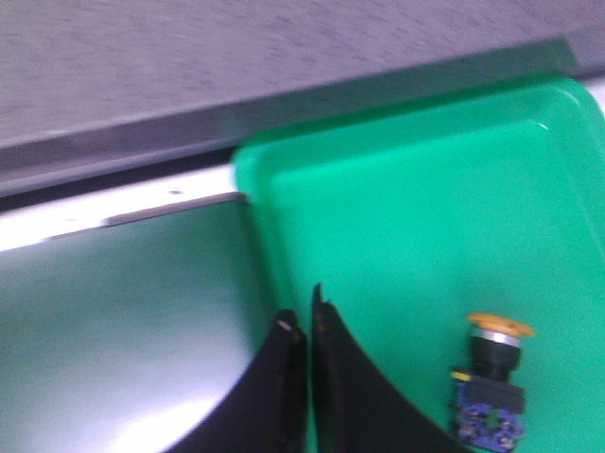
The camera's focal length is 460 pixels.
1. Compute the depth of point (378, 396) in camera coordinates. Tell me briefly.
About 0.074 metres.
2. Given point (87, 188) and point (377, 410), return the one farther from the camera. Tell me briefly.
It would be point (87, 188).
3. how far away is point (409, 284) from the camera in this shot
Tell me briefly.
Its depth is about 0.321 metres.
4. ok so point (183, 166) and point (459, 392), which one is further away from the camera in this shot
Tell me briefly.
I think point (183, 166).
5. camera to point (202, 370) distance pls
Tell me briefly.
Roughly 0.238 metres from the viewpoint.
